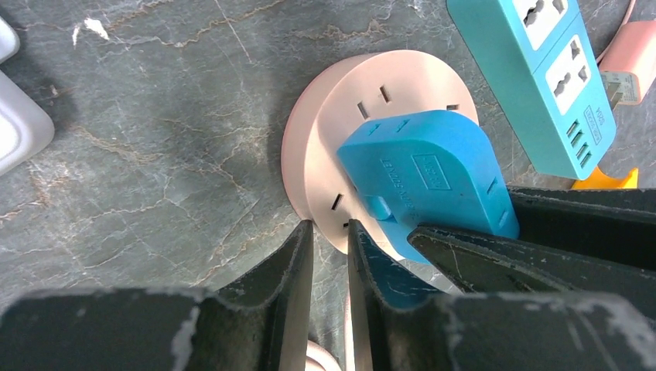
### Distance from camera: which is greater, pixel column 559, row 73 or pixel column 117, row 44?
pixel column 559, row 73

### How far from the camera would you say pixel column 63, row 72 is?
roughly 11.6 cm

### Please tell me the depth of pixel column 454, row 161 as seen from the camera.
roughly 9.6 cm

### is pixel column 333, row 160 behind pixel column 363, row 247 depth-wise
yes

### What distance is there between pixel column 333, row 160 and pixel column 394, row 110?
roughly 3.5 cm

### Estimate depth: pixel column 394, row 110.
roughly 14.5 cm

